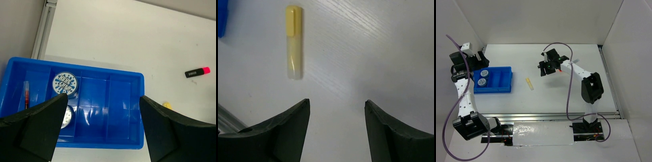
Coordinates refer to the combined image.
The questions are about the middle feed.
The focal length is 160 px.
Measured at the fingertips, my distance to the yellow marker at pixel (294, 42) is 14.8 cm.
